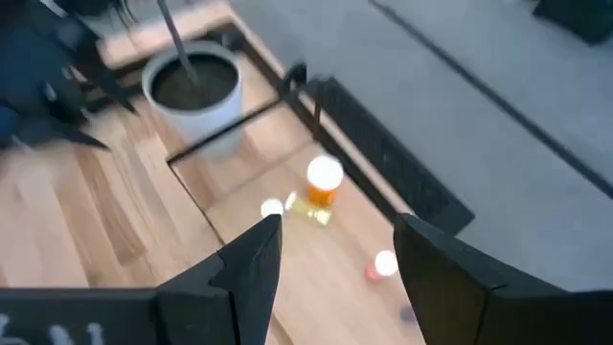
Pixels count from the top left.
the spot at [341, 110] depth value: 948 mm.
greater camera distance (the spot at [97, 141], the spot at [547, 120]): The spot at [547, 120].
the spot at [185, 161] distance from lens: 525 mm.
nearer item, the spot at [214, 268] vs the spot at [212, 65]: The spot at [214, 268].
Distance (the spot at [97, 141], the spot at [168, 244]): 210 mm.
straight-line distance the spot at [212, 65] to the spot at [214, 268]: 462 mm.
distance from camera to the spot at [168, 244]: 456 mm.
